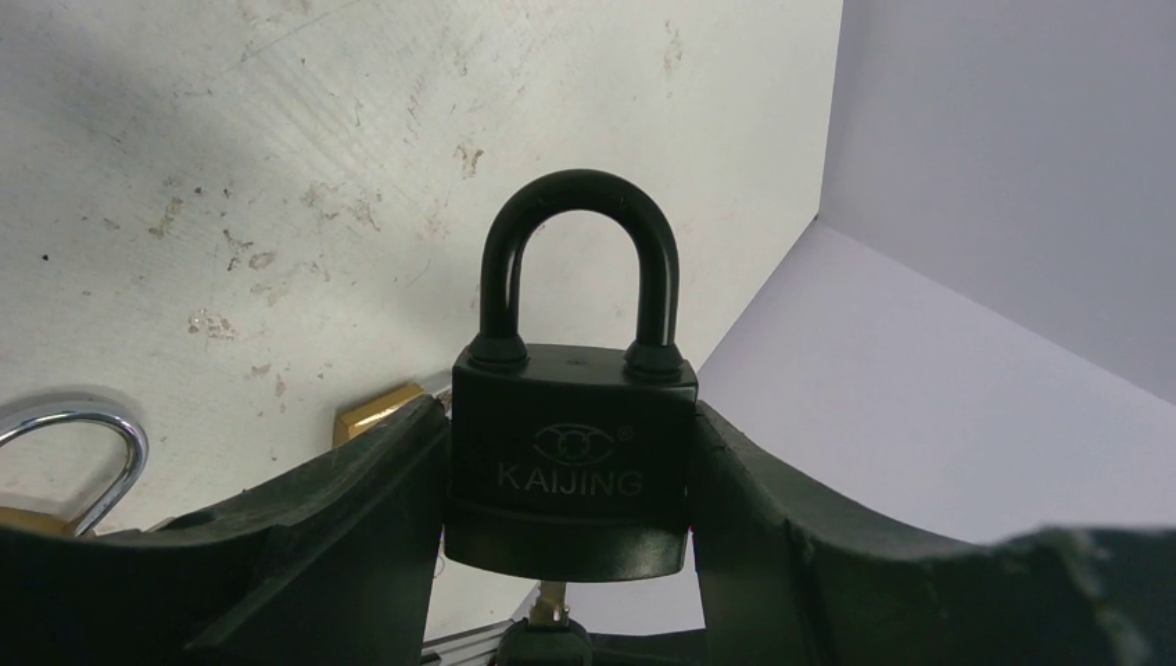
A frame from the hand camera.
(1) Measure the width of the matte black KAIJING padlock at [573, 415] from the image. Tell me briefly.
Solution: Maybe 2.0 inches.
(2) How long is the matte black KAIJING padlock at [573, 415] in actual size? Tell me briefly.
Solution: I make the matte black KAIJING padlock at [573, 415] about 3.3 inches.
